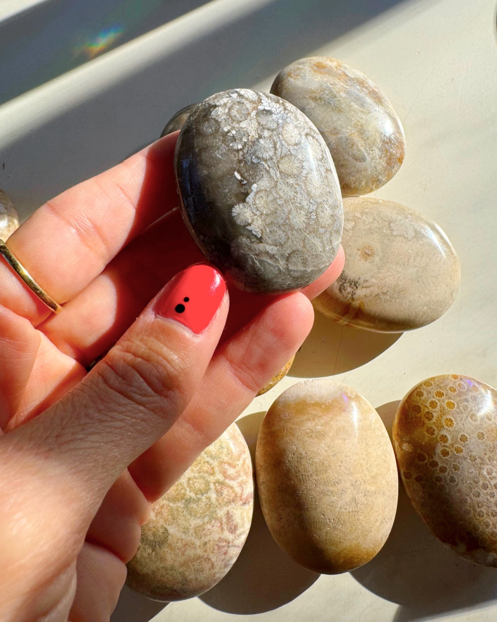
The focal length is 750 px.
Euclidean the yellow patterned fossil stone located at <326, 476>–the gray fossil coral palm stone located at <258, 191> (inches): 3
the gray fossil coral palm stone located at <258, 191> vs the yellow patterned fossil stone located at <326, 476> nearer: gray fossil coral palm stone
